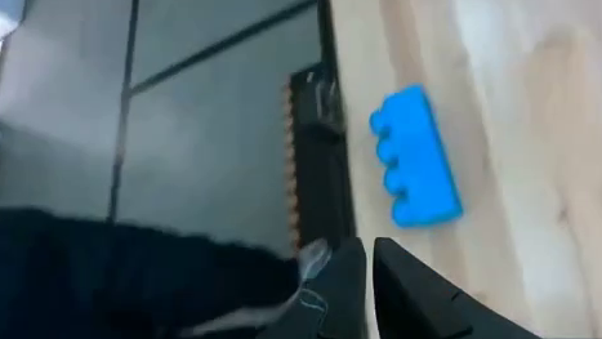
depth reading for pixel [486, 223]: 34.6 cm
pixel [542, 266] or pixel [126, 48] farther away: pixel [126, 48]
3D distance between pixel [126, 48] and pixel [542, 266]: 269.8 cm
